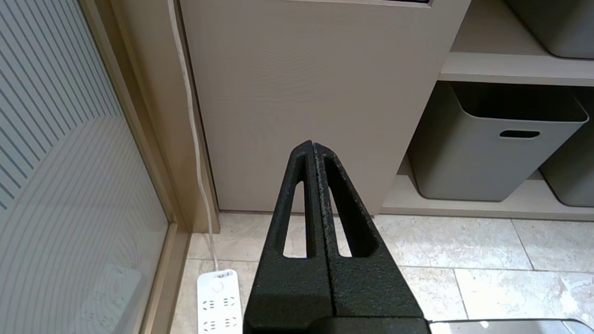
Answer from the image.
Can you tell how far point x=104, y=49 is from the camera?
410 mm
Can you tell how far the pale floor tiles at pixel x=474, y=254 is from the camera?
868 mm
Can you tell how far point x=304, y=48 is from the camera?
524 mm
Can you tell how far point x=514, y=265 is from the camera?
857 mm
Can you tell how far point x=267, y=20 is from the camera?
488 mm
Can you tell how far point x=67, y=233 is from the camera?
371 mm
